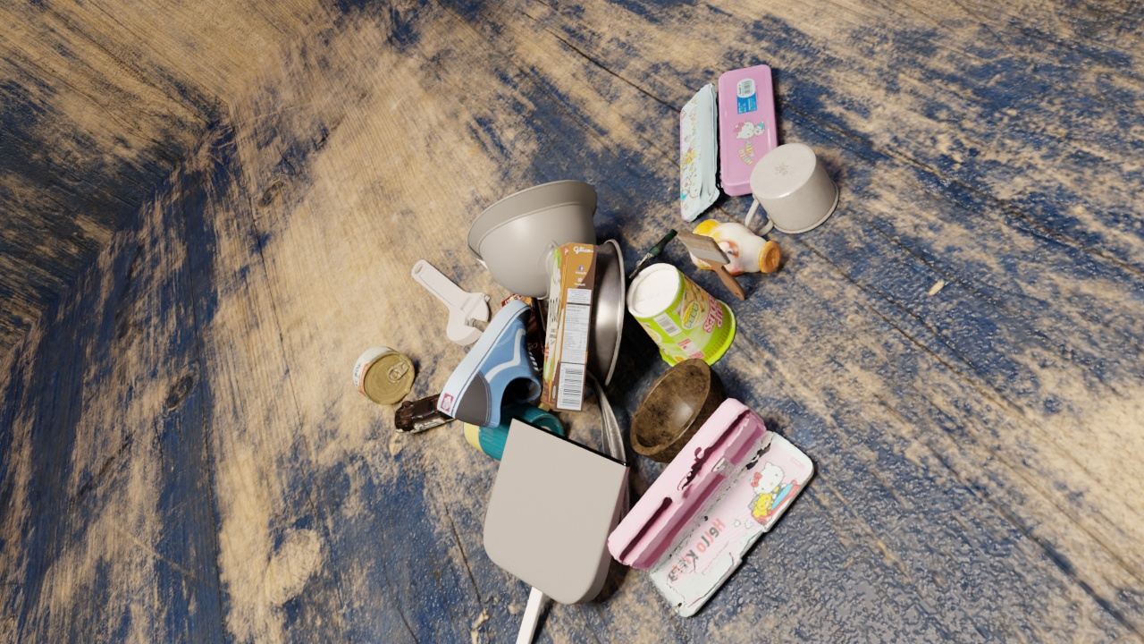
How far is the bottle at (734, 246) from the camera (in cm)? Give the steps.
Edges: (692, 232), (780, 249)
Actual size ≈ 10.6 cm
Apparent size = sqrt((780 - 692)^2 + (249 - 232)^2) = 90 px
Focal length ≈ 820 px
Distance from the camera = focal length * actual size / apparent size = 820 * 10.6 / 90 = 96.6 cm
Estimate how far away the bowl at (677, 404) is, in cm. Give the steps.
Edges: (710, 366), (636, 452)
Actual size ≈ 12.2 cm
Apparent size = sqrt((710 - 636)^2 + (452 - 366)^2) = 113 px
Distance from the camera = focal length * actual size / apparent size = 820 * 12.2 / 113 = 88.5 cm
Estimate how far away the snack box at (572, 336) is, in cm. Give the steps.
Edges: (575, 243), (562, 411)
Actual size ≈ 19.5 cm
Apparent size = sqrt((575 - 562)^2 + (411 - 243)^2) = 169 px
Distance from the camera = focal length * actual size / apparent size = 820 * 19.5 / 169 = 94.6 cm
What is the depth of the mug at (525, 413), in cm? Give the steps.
Edges: (470, 444), (552, 414)
Actual size ≈ 11.0 cm
Apparent size = sqrt((552 - 470)^2 + (444 - 414)^2) = 87 px
Distance from the camera = focal length * actual size / apparent size = 820 * 11.0 / 87 = 103.7 cm
